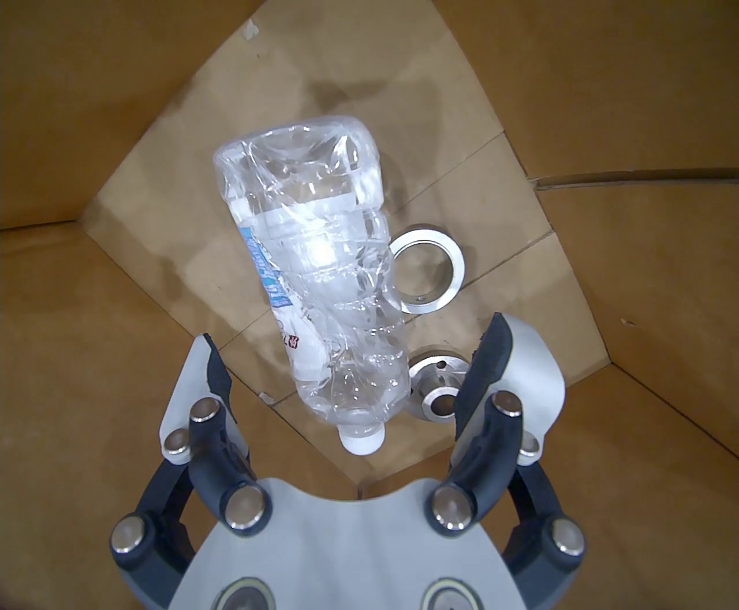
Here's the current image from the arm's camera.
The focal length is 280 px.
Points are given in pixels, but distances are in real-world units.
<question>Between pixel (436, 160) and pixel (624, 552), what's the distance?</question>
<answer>~206 mm.</answer>
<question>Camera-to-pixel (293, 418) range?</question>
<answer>~218 mm.</answer>
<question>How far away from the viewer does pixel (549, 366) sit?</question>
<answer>~81 mm.</answer>
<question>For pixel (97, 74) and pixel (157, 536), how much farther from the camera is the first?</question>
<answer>~37 mm.</answer>
